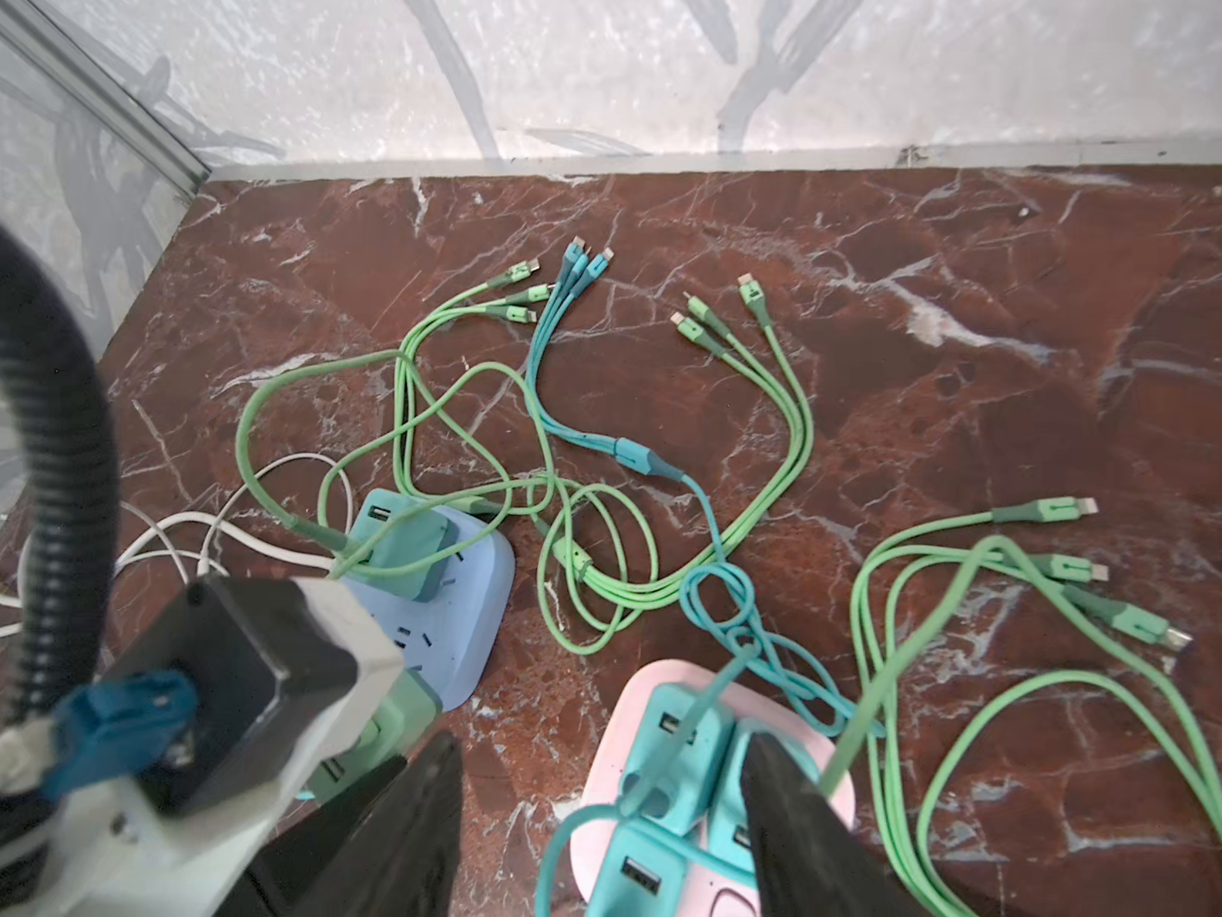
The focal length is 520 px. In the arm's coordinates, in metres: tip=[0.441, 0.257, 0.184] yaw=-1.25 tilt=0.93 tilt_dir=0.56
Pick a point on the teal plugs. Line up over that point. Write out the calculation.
Teal plugs: pixel (663, 754)
Going straight down, the gripper lands at: (674, 733)
Offset right in the image ≈ -0.004 m
Offset up in the image ≈ -0.005 m
Image right, in the arm's axes = (cos(yaw), sin(yaw)) = (cos(-1.25), sin(-1.25)) = (0.315, -0.949)
Image up, in the arm's axes = (-sin(yaw), cos(yaw)) = (0.949, 0.315)
Move = offset right × image right + offset up × image up = -0.004 × (0.315, -0.949) + (-0.005) × (0.949, 0.315) = (-0.006, 0.002) m
New position = tip + move = (0.441, 0.257) + (-0.006, 0.002) = (0.435, 0.259) m
Length of the move = √((-0.006)² + 0.002²) = 0.006 m
Lined up before moving (within 0.02 m)? 0.006 < 0.02, so yes
